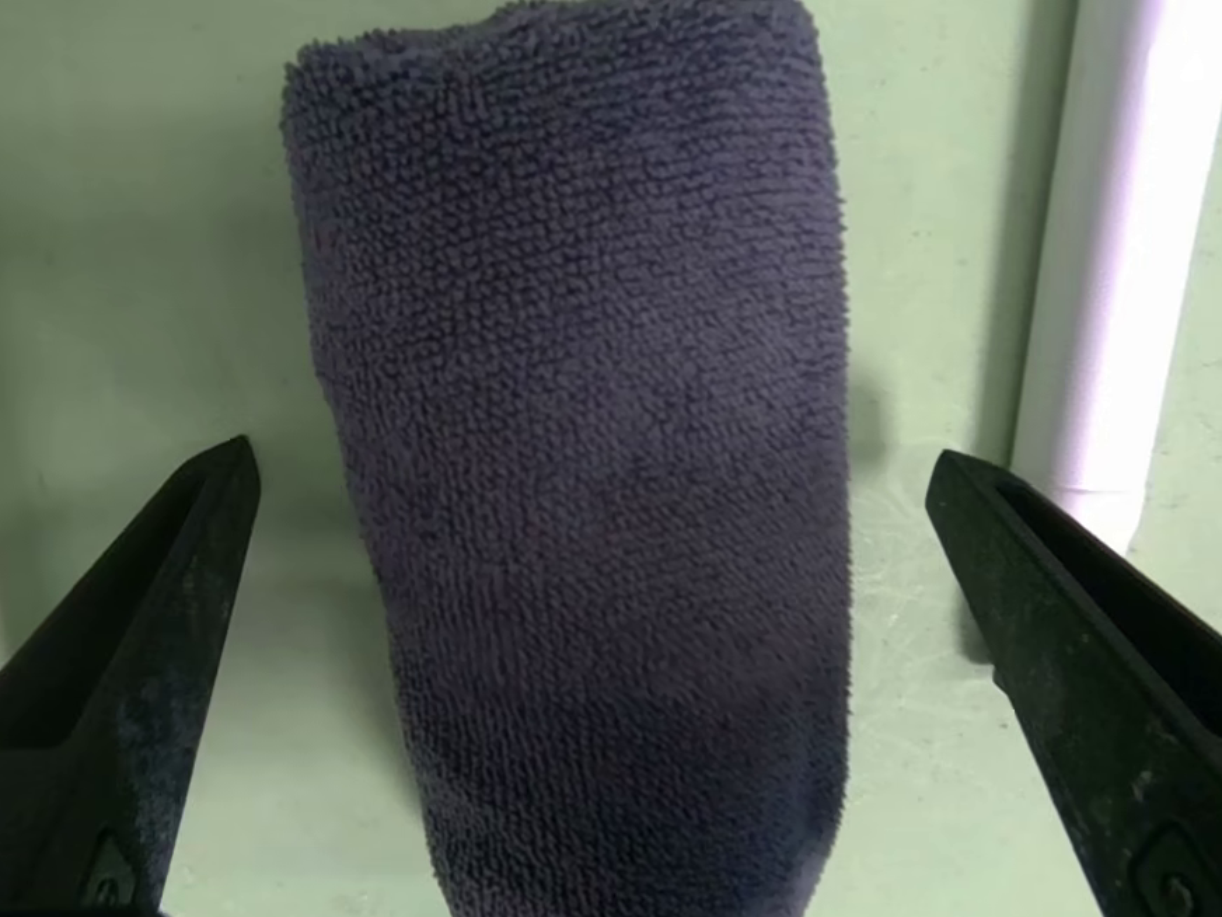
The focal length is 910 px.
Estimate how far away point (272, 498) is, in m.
0.13
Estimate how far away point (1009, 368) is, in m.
0.14
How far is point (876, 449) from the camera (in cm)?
13.9
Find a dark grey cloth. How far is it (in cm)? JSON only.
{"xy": [561, 157], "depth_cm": 8.3}
